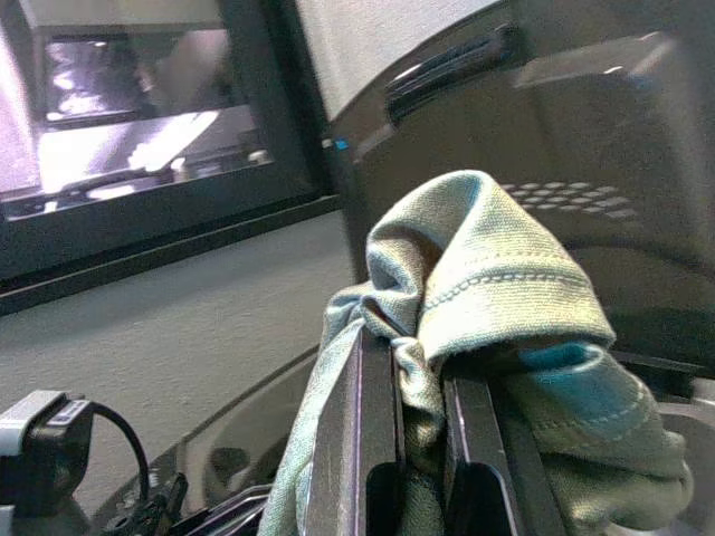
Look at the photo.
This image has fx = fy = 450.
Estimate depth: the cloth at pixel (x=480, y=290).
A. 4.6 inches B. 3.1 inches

B

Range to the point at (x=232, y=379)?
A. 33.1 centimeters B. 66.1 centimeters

B

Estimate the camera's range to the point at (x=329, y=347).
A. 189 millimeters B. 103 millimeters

B

